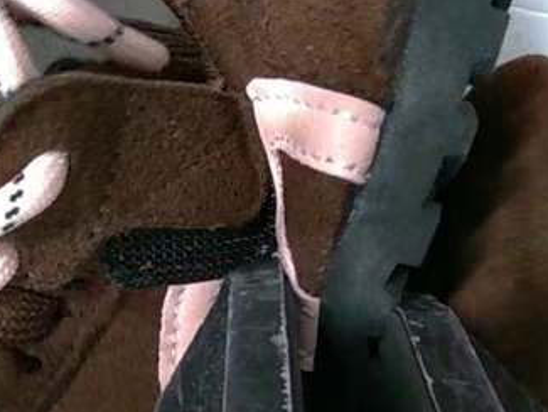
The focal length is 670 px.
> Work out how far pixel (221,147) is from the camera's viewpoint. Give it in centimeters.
10.5 cm
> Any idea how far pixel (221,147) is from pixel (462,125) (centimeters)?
3.6 cm
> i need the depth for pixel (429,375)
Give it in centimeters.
7.3 cm
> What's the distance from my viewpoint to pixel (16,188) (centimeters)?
9.6 cm
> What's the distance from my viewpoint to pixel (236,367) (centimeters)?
7.1 cm
